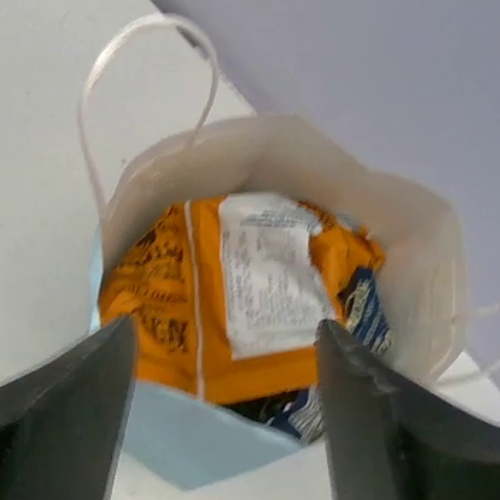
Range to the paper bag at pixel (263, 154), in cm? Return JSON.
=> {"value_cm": 35.6}
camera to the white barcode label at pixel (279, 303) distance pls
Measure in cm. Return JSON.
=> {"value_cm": 32.4}
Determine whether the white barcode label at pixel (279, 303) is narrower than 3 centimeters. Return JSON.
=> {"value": false}
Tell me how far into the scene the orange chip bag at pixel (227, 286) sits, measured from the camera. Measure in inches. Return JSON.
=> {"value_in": 12.8}
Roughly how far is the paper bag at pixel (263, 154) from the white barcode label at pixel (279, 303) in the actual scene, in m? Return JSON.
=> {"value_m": 0.099}
